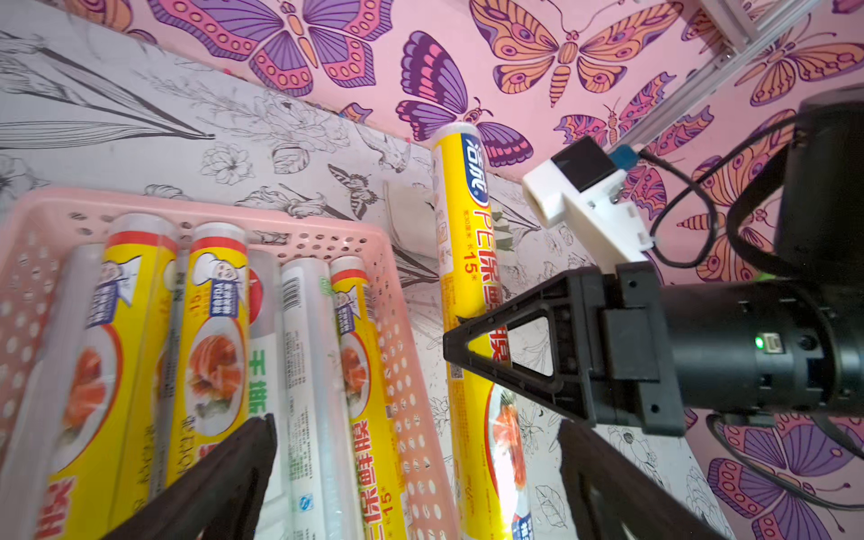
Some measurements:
Prompt: In the end effector frame, what up/down move lines me up with the pink basket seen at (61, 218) in centimeters? Return JSON. Positive means down.
Response: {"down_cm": -2.4}

Prompt: Which side would I find the pink basket on relative to my fingers, left or right? Return JSON.
Response: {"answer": "left"}

Prompt: how far do I still have to push forward to be even with the pink basket
Measure in centimeters. Return JSON.
Response: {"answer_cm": 12.9}

